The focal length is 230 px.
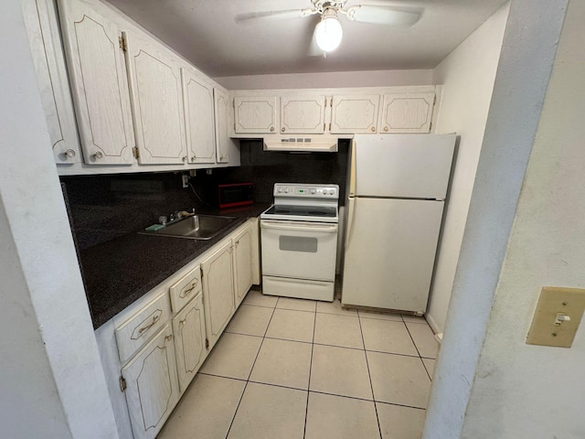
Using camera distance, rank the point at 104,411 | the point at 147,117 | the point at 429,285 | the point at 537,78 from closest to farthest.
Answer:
the point at 537,78, the point at 104,411, the point at 147,117, the point at 429,285

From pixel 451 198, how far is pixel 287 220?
1415 millimetres

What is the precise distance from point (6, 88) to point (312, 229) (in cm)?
196

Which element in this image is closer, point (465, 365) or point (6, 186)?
point (6, 186)

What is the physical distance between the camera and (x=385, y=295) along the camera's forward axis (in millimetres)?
2217

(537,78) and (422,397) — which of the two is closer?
(537,78)

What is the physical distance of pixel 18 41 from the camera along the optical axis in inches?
16.5

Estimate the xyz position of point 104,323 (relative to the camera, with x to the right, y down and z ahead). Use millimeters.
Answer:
(-667, 369, 833)

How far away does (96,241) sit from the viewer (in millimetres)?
1427

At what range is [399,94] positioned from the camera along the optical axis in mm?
2201

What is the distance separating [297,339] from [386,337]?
750 millimetres

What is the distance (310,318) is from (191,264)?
4.24ft

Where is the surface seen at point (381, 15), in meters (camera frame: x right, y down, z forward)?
(0.52, -1.19, 1.36)

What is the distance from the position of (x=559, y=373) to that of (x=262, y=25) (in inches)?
85.2

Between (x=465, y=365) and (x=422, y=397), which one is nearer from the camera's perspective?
(x=465, y=365)

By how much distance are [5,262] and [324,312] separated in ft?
7.22

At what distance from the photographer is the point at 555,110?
1.14 ft

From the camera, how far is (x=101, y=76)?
107 centimetres

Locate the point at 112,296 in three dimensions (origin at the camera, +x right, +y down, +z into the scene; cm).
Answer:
(-69, 30, 91)

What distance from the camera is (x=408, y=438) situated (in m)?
1.25

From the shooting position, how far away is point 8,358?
51cm

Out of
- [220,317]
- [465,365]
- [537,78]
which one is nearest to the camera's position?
[537,78]

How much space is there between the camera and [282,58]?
218 cm
